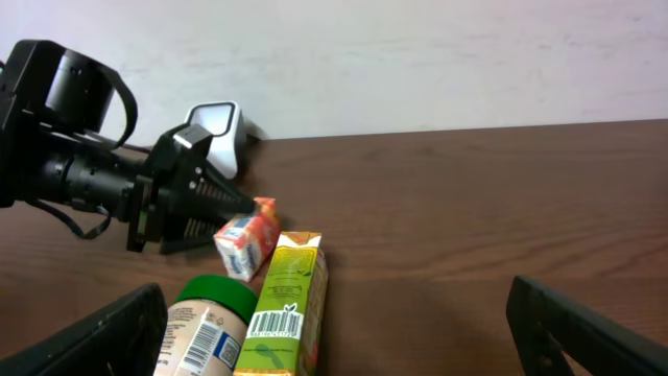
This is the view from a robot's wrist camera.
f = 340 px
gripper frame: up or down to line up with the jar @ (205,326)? In the tool frame, the vertical direction toward the jar @ (205,326) is down.
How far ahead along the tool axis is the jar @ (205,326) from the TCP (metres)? The approach-axis offset between the TCP and the jar @ (205,326) is 0.085 metres.
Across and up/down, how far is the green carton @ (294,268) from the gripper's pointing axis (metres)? To center the green carton @ (294,268) on the tool axis, the gripper moves 0.028 metres to the left and 0.094 metres down.
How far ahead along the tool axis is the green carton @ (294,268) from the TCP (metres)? The approach-axis offset between the TCP and the green carton @ (294,268) is 0.138 metres.
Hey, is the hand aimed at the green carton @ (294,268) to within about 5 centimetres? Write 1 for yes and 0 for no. 0
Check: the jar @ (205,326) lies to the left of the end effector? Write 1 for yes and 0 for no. 1
